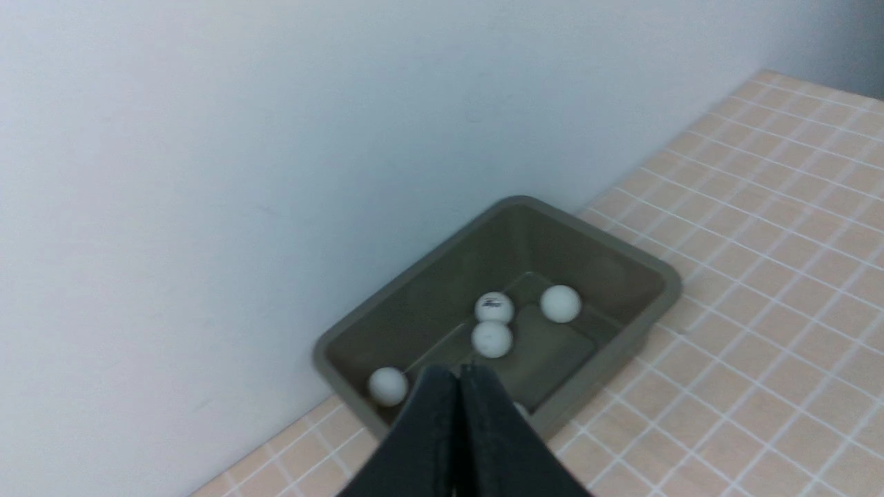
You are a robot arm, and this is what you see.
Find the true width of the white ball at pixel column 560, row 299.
I'd estimate 42 mm.
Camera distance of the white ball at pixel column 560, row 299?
The depth is 644 mm.
